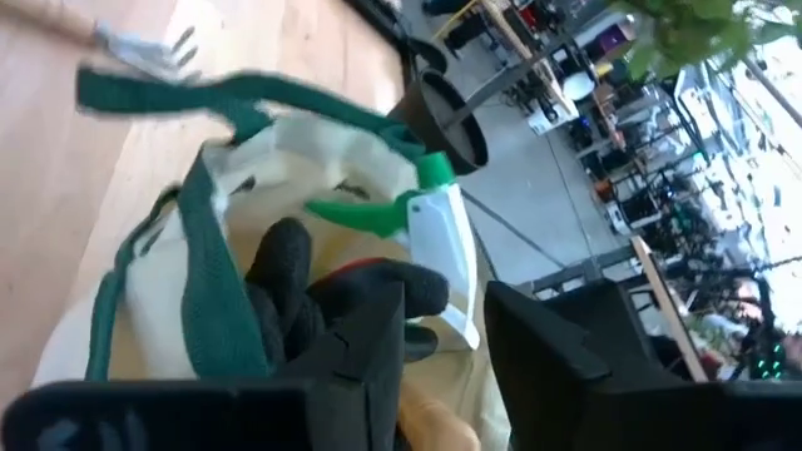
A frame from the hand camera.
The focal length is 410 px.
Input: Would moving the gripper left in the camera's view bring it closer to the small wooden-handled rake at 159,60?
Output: yes
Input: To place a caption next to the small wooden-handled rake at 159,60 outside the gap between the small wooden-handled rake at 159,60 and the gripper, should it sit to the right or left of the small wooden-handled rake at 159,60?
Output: left
